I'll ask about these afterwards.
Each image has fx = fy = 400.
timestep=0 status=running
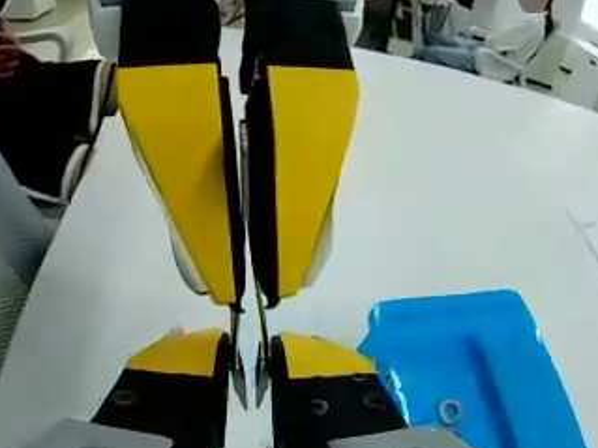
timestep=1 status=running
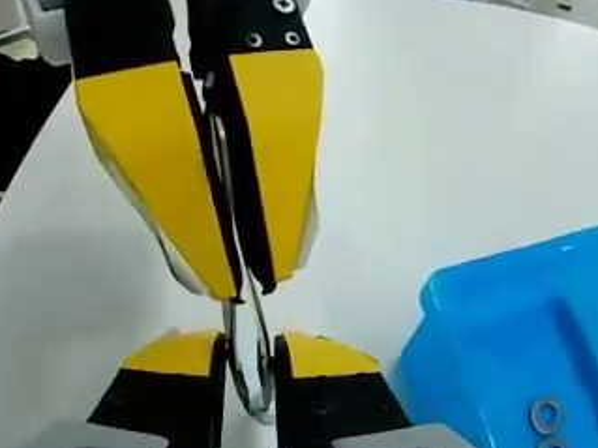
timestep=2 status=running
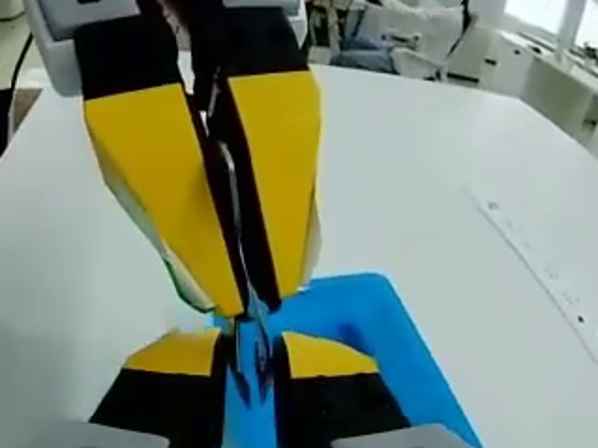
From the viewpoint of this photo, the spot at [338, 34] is 218.8 cm away.
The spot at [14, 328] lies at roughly 21.6 cm from the camera.
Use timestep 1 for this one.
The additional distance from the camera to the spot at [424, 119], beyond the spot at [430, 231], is 8.4 cm.
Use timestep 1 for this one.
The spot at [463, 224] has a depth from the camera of 22.6 cm.
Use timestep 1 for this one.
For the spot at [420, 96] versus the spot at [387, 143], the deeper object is the spot at [420, 96].
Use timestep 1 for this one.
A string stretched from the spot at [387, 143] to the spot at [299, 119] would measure 21.0 cm.
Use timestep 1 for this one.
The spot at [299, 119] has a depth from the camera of 8.0 cm.
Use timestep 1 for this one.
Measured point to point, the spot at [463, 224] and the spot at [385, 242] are 5.5 cm apart.
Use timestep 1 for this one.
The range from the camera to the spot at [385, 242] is 21.3 cm.
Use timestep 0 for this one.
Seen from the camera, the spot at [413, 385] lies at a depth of 24.5 cm.
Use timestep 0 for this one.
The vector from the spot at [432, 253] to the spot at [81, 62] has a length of 85.6 cm.
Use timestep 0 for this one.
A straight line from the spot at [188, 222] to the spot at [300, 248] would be 2.2 cm long.
